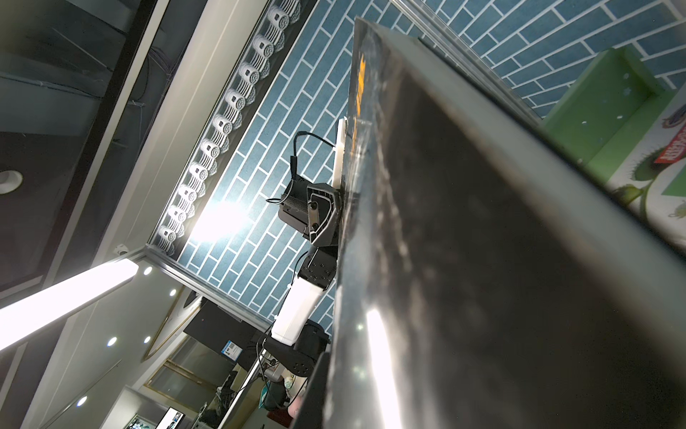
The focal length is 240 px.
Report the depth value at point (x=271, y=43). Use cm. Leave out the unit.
66.8
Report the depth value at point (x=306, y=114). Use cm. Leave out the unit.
71.4
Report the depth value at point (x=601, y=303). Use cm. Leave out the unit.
2.5
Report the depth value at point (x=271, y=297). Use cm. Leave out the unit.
86.5
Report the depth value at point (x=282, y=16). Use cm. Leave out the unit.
65.3
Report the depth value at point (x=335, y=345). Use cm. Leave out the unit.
6.6
